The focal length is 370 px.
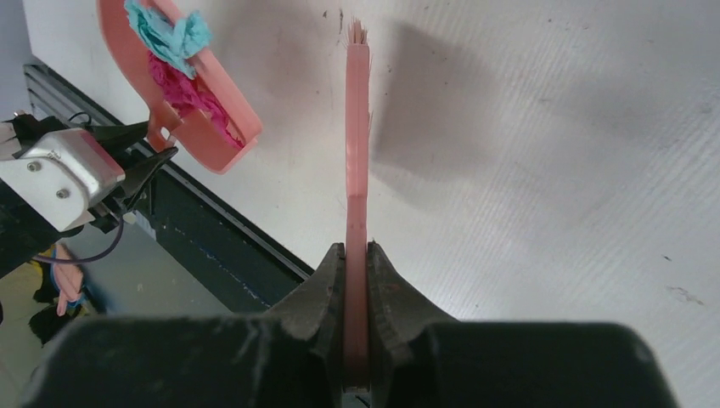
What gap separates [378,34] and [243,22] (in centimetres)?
14.6

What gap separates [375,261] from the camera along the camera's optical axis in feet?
0.38

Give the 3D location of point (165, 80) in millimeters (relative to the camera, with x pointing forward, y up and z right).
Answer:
(298, 104, -159)

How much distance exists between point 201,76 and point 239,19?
0.381 ft

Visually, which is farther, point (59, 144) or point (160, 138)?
point (160, 138)

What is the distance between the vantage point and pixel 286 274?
0.42 meters

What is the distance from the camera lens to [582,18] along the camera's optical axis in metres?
0.20

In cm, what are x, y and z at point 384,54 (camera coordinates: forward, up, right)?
(26.8, 11.2, 1.7)

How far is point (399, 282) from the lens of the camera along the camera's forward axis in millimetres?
99

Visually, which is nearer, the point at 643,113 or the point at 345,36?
the point at 643,113

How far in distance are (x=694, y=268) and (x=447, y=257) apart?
0.483ft

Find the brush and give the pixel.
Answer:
[357,127]

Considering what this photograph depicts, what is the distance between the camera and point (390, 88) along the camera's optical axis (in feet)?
0.90

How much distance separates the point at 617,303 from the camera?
0.757ft

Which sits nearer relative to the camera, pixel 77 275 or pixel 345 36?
pixel 345 36

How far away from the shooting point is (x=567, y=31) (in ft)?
0.67

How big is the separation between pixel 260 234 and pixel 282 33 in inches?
8.78

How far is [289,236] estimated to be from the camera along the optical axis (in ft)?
1.27
